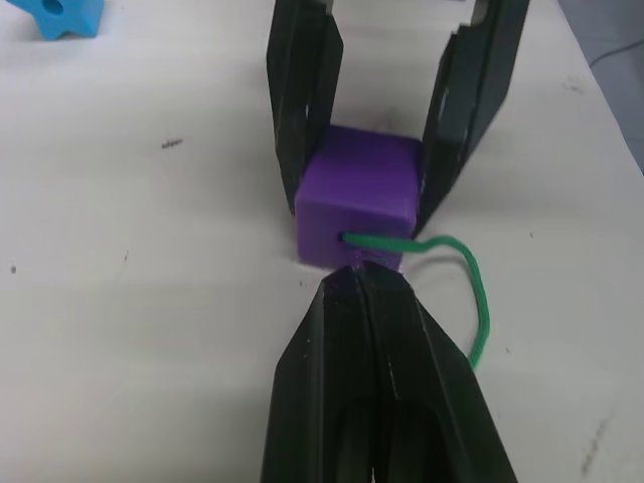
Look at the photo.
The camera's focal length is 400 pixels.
Estimate the camera's range to the surface at [303, 53].
=> 10 cm
Estimate the camera's range to the surface at [449, 141].
=> 10 cm
Estimate the camera's range to the surface at [431, 135].
=> 10 cm
Estimate the camera's range to the surface at [274, 232].
=> 12 cm
